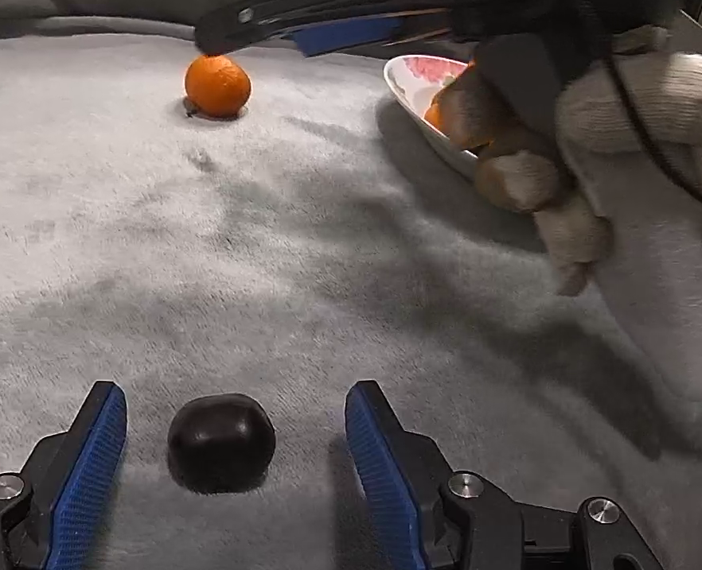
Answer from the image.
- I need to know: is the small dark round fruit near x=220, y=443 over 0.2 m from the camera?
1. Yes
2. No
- 2.
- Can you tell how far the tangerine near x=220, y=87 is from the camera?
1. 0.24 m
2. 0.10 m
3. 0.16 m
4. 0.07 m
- 1.
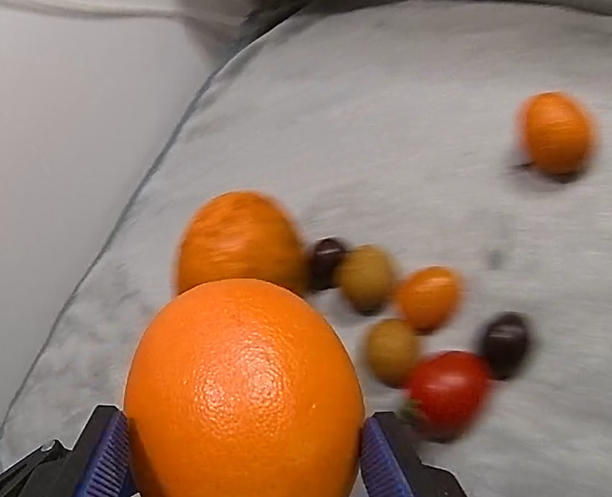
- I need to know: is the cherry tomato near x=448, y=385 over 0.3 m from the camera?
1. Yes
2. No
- 2.
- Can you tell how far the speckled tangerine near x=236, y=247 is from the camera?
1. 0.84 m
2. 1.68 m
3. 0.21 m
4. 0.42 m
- 3.
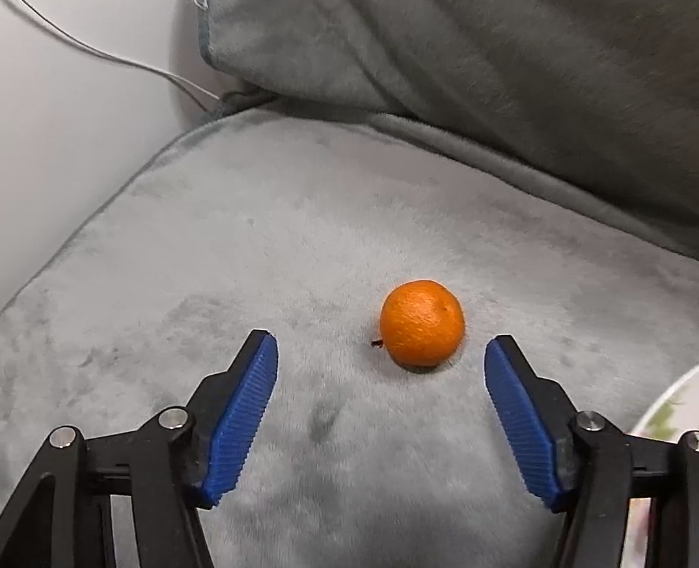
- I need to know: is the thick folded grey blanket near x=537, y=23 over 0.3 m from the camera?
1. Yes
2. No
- 2.
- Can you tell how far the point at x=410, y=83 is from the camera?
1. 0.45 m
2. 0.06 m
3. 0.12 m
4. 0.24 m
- 4.
